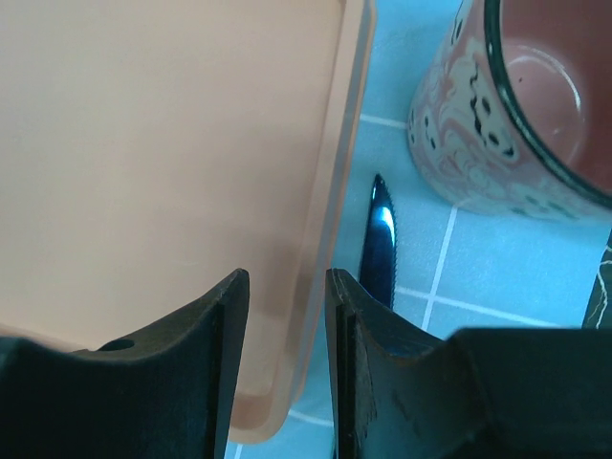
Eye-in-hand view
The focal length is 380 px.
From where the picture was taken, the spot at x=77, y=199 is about 20 cm away.
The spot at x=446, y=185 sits 16 cm from the camera.
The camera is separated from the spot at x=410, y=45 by 19 cm.
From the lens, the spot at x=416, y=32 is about 18 cm away.
